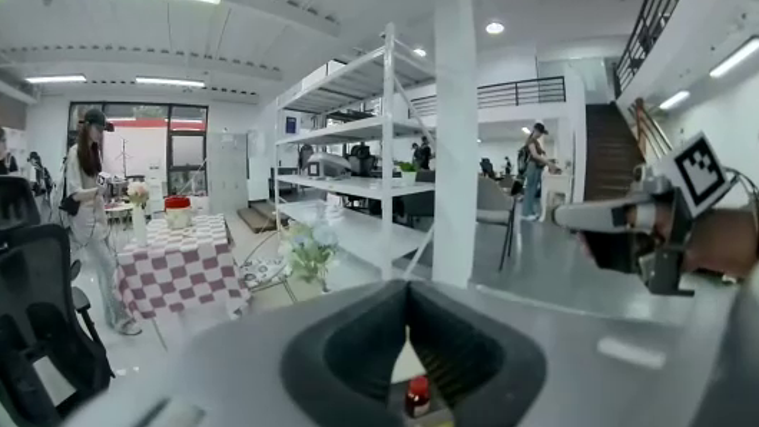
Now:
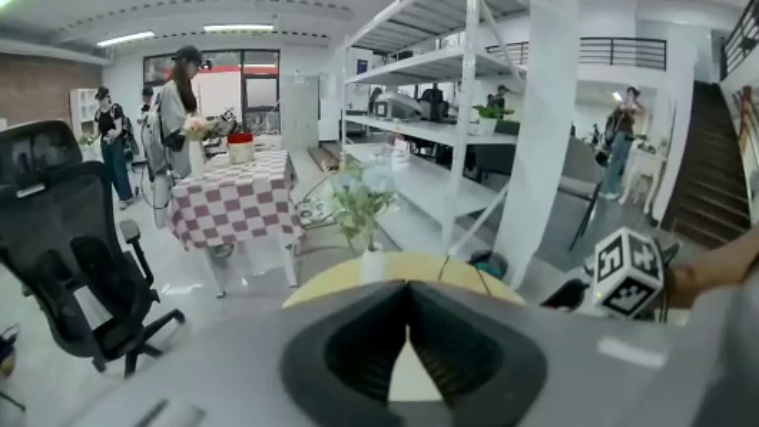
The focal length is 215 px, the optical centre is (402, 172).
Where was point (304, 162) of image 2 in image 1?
[236, 224]
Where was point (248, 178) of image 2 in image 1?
[192, 244]
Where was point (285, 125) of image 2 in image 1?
[213, 185]
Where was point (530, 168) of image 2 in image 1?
[448, 209]
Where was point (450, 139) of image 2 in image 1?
[377, 193]
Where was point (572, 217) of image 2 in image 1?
[495, 242]
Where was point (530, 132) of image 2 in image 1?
[445, 179]
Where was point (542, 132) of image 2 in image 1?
[453, 178]
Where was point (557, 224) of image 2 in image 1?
[486, 251]
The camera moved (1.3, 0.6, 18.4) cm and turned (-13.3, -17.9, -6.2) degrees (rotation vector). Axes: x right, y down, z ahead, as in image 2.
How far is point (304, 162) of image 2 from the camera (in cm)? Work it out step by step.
In image 1: (236, 224)
Lens distortion: too large to triangulate
Estimated depth ≈ 411.2 cm
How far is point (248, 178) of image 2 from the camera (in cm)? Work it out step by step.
In image 1: (192, 244)
Lens distortion: too large to triangulate
Estimated depth ≈ 101.8 cm
